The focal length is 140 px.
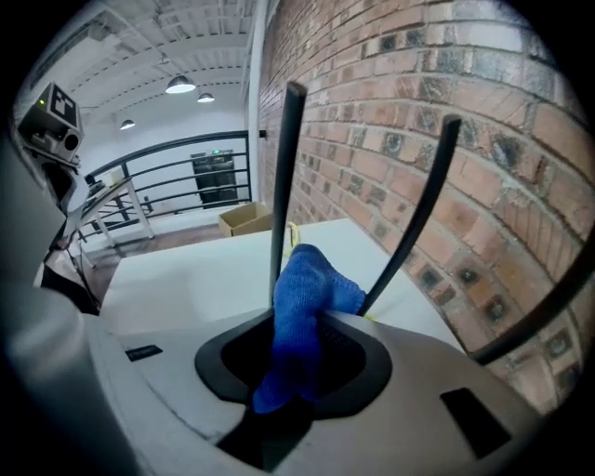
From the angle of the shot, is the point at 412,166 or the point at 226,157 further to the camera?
the point at 226,157

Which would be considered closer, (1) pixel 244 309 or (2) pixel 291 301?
(2) pixel 291 301

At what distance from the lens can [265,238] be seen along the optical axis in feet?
0.992

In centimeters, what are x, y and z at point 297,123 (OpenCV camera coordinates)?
(0.0, -5.0, 5.2)

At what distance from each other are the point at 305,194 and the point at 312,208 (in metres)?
0.099

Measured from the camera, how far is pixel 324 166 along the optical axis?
18.79 inches

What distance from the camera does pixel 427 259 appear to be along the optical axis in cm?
20.9

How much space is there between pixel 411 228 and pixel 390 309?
0.199 m

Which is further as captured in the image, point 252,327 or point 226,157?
point 226,157

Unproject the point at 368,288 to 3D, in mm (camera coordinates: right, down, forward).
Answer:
(126, 93, 226)

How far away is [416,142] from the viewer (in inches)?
7.20

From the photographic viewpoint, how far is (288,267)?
106mm

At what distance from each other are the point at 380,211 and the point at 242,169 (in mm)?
1557

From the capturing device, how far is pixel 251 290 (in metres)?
0.208

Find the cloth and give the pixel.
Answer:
[302, 307]

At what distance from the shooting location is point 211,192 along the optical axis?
1532 mm

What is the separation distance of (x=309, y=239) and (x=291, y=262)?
0.207m

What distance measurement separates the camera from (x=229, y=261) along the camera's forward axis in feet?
0.808
